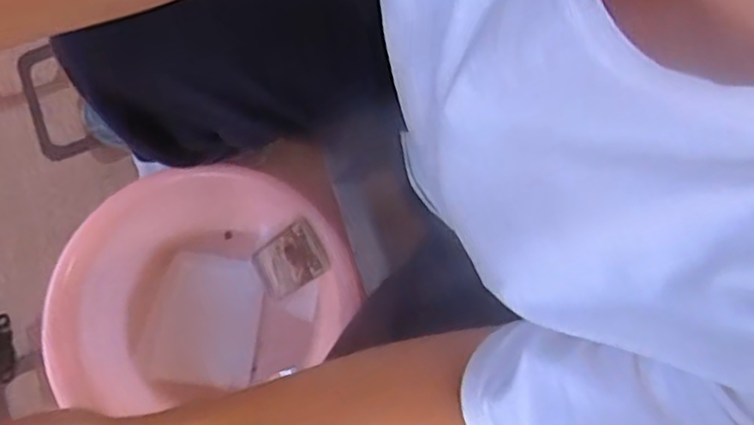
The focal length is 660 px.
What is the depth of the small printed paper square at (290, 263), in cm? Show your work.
Edges: (259, 276), (319, 239)
Real size ≈ 9.1 cm
Size in pixels = sqrt((319 - 259)^2 + (276 - 239)^2) = 70 px
Distance from the camera = focal length * real size / size in pixels = 660 * 9.1 / 70 = 85.8 cm
